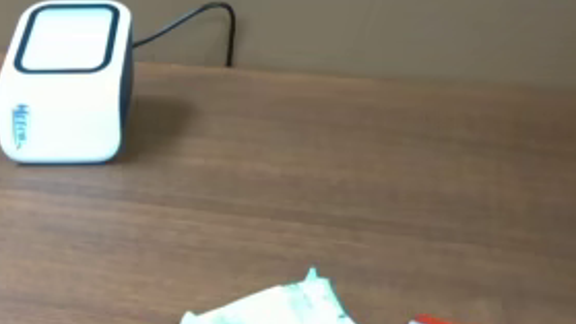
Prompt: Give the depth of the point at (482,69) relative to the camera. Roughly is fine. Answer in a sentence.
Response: The camera is 617 millimetres from the point at (482,69).

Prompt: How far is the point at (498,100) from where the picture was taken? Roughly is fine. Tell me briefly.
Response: Approximately 590 millimetres.

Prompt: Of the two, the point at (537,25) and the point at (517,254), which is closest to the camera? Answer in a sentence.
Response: I'd say the point at (517,254).

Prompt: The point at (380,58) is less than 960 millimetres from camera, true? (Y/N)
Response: Y

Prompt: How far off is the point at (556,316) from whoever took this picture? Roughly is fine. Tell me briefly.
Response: 372 millimetres, roughly.

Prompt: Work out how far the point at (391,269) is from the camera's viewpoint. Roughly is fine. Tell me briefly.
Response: 400 millimetres or so.

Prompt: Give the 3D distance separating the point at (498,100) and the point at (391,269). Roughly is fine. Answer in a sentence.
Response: I get 255 millimetres.

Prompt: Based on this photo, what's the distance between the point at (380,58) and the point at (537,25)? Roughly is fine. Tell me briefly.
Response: Estimated: 141 millimetres.

